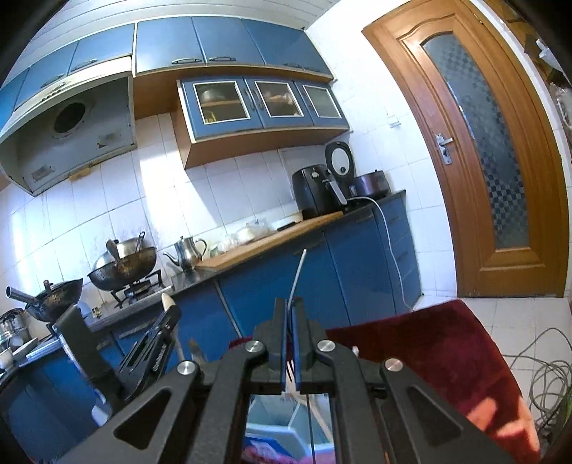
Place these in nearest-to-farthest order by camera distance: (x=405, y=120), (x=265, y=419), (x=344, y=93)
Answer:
(x=265, y=419)
(x=405, y=120)
(x=344, y=93)

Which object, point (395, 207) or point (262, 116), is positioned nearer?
point (262, 116)

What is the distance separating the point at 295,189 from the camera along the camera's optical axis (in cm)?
122.9

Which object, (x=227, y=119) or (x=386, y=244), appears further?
(x=386, y=244)

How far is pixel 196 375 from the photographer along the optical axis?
0.063m

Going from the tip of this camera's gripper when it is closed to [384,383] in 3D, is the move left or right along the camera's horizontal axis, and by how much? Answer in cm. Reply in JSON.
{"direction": "right", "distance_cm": 3.3}

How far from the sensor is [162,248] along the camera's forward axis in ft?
3.237

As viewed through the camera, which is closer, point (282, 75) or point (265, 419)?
point (265, 419)

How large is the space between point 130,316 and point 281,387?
2.048ft

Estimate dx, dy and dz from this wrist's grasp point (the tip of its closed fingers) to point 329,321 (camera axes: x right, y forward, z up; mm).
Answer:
(176, 738, -273)

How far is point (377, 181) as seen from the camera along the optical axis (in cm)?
119.9

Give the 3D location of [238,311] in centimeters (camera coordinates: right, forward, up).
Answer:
(-15.3, 67.0, -20.5)

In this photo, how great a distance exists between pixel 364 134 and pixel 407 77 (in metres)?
0.534

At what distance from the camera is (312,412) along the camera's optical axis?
0.190 metres

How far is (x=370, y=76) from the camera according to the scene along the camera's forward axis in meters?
1.035

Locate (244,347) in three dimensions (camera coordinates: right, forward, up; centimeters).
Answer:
(-1.7, 7.9, -3.9)

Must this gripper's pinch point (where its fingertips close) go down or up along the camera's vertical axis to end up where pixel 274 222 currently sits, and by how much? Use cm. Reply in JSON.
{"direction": "up", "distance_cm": 15.9}

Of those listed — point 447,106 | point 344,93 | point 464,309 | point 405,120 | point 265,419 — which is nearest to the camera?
point 265,419

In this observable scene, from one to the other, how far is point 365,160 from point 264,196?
76.2 centimetres

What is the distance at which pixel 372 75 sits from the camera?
101.9 centimetres

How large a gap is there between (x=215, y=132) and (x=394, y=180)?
1.117 m

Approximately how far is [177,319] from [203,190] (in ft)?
3.366

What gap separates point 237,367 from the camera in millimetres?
68

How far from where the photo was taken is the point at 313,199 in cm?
112.3

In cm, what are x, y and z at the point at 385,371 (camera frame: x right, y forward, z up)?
(3.5, 6.3, -4.4)

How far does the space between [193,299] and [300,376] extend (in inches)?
23.94

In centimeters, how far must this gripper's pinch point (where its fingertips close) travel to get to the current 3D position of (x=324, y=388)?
6.5
